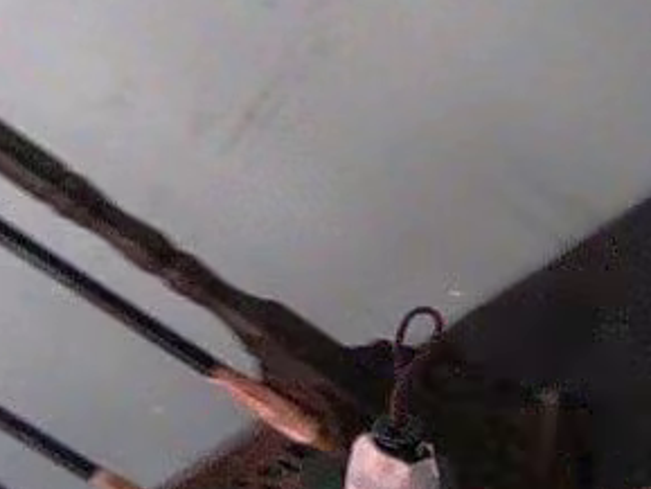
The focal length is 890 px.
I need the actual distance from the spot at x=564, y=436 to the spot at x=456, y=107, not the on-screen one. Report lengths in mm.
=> 153
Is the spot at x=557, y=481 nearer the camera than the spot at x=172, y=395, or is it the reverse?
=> spot at x=557, y=481
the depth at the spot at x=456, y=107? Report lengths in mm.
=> 396
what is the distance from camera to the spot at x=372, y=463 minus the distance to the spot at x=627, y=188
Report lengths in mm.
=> -253
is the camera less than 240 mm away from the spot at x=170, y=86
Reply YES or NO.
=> NO
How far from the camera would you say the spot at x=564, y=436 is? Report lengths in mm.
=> 321
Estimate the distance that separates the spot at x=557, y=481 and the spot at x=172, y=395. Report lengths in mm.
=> 403
